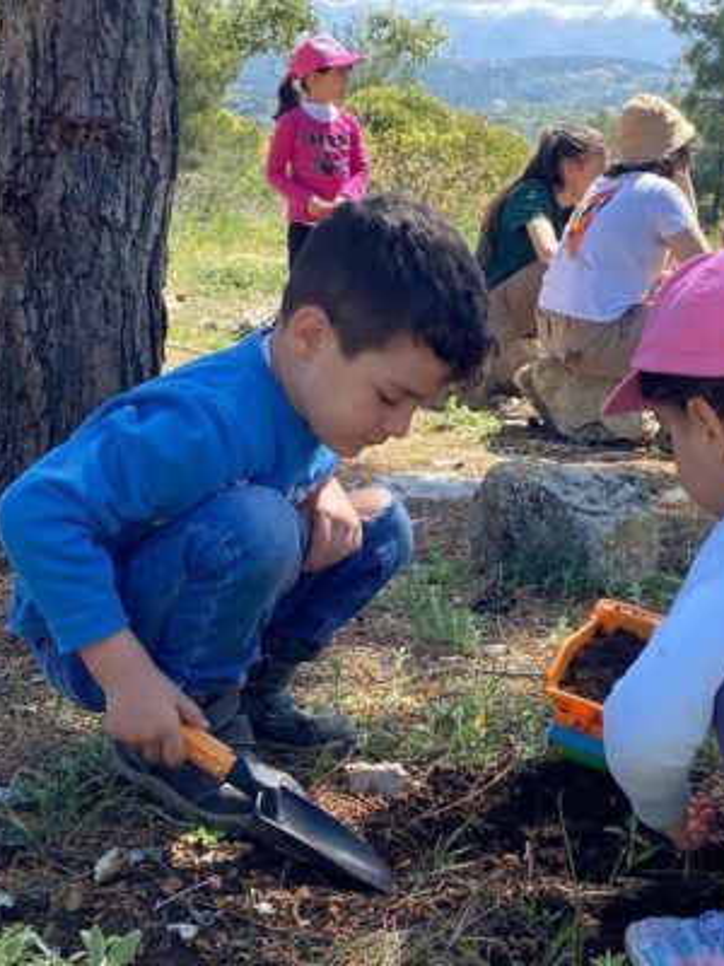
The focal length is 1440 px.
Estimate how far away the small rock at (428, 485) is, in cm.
470.3
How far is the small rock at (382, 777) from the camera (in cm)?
243.2
